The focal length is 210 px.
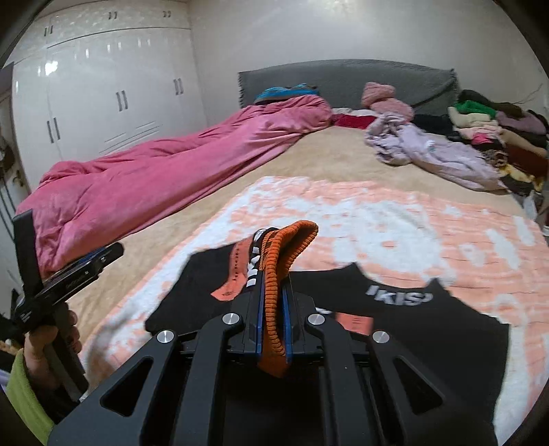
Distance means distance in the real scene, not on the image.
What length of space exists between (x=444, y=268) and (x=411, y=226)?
121 mm

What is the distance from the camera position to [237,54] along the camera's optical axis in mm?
1821

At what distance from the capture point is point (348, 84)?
1.447 meters

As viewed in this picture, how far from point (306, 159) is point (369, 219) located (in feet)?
1.534

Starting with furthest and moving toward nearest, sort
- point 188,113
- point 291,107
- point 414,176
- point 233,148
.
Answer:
point 188,113, point 291,107, point 233,148, point 414,176

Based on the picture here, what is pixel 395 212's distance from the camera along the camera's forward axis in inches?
15.86

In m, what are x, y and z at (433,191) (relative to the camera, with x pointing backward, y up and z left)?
(-0.475, 0.098, -0.464)

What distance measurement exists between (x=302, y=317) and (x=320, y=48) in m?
2.296

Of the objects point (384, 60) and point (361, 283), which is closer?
point (361, 283)

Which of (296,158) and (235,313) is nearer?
(235,313)

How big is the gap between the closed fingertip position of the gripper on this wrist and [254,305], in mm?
44

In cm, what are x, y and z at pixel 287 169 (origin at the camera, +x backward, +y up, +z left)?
(-73.1, 20.0, -5.2)

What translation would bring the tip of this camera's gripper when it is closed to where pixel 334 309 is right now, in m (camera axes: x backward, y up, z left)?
(-0.108, -0.067, -0.074)

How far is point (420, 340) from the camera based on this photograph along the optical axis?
0.173 metres

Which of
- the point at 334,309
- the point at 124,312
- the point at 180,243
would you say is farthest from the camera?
the point at 180,243

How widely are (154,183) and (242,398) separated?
599mm

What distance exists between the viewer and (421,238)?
0.325 meters

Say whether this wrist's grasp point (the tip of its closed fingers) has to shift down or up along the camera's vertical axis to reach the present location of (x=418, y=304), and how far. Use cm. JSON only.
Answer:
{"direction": "down", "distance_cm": 6.7}

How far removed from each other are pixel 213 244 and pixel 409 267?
0.361 m

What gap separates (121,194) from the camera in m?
0.505

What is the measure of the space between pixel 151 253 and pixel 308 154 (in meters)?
0.713

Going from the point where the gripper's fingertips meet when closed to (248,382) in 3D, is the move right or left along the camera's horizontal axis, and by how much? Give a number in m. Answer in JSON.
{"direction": "left", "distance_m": 0.028}

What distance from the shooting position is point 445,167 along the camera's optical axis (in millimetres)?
528

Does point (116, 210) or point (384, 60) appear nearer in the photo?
point (116, 210)

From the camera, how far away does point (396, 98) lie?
1296 mm

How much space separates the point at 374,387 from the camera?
0.046 meters

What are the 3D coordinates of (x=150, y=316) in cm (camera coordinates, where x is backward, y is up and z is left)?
(-26.4, -14.1, 19.0)
